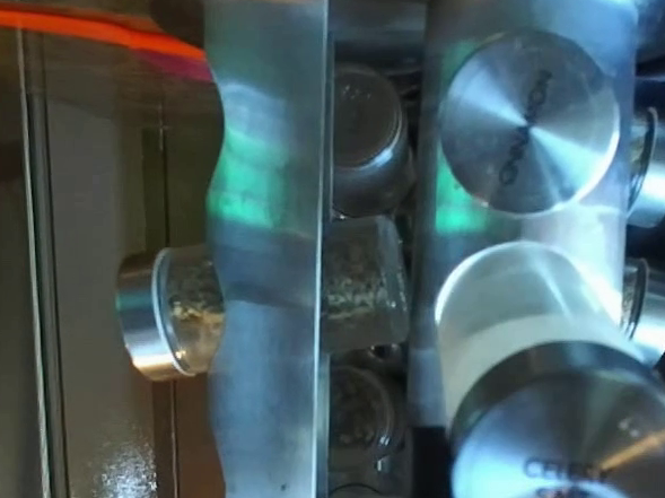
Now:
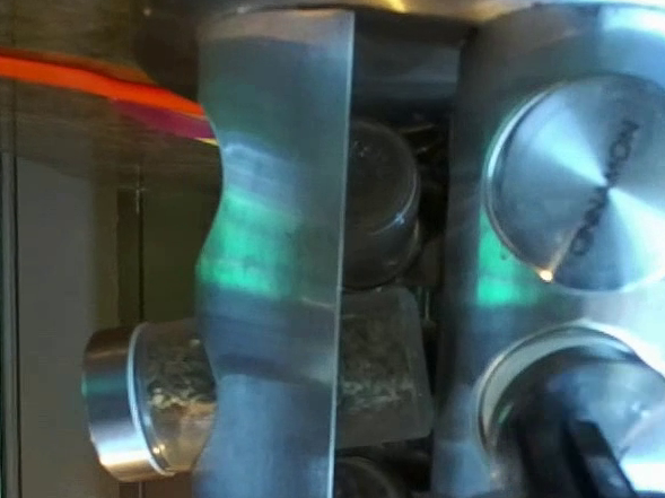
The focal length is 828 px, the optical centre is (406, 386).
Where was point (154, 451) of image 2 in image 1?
[176, 355]
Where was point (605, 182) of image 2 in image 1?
[526, 122]
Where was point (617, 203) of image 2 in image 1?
[537, 140]
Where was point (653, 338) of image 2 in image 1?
[584, 255]
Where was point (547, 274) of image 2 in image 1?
[483, 201]
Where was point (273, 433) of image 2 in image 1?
[270, 335]
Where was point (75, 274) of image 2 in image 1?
[105, 210]
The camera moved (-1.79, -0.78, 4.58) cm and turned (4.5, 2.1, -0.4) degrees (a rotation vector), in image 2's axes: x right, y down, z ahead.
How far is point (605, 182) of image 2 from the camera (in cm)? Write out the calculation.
Same point in image 1: (526, 122)
Lens distortion: small
Without the rotation = (526, 122) rotated by (-4.5, -2.1, 0.4) degrees = (494, 194)
Parallax in x = 494 − 605 = -111 px
Pixels from centre = 494 − 406 = 88 px
Depth = (focal length × move right − pixels from centre × move ahead) / parallax = (828 × (-1.79) − 88 × 4.58) / (-111) = (-1482.12 − 403.04) / (-111) = -1885.16 / (-111) = 17.0 cm
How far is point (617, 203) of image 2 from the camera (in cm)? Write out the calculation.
Same point in image 1: (537, 140)
Lens distortion: small
Without the rotation = (537, 140) rotated by (-4.5, -2.1, 0.4) degrees = (505, 211)
Parallax in x = 505 − 617 = -112 px
Pixels from centre = 505 − 406 = 99 px
Depth = (focal length × move right − pixels from centre × move ahead) / parallax = (828 × (-1.79) − 99 × 4.58) / (-112) = (-1482.12 − 453.42) / (-112) = -1935.54 / (-112) = 17.3 cm
